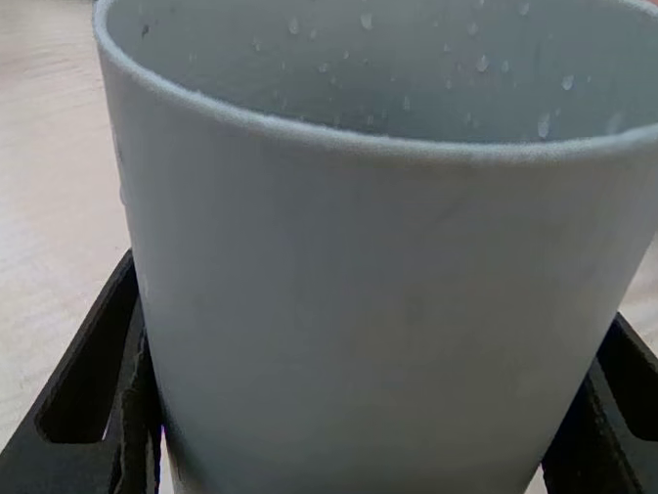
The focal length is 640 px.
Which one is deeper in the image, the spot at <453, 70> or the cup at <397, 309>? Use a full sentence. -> Between the cup at <397, 309> and the spot at <453, 70>, the more distant from the lens is the spot at <453, 70>.
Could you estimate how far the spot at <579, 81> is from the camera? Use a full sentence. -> Looking through the camera, the spot at <579, 81> is about 10.2 cm away.
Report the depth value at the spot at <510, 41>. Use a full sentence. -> The spot at <510, 41> is at a depth of 11.0 cm.
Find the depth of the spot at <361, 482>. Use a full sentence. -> The photo places the spot at <361, 482> at a depth of 8.0 cm.
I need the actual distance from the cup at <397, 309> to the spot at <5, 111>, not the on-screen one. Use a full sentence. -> A straight line from the cup at <397, 309> to the spot at <5, 111> would be 40.2 cm long.
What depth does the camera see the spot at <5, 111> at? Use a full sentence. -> The photo places the spot at <5, 111> at a depth of 39.1 cm.
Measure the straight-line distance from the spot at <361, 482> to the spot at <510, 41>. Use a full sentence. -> The distance of the spot at <361, 482> from the spot at <510, 41> is about 7.6 cm.
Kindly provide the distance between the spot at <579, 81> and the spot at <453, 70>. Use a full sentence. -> The distance of the spot at <579, 81> from the spot at <453, 70> is about 2.4 cm.
